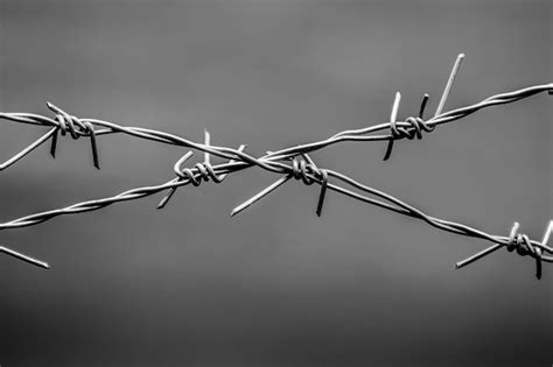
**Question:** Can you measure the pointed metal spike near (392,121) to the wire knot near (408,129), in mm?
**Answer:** Roughly 8 mm in a straight line.

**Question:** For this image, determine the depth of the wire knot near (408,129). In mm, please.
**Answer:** That's 426 mm.

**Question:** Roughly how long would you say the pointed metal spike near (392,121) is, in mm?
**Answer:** It's about 28 mm long.

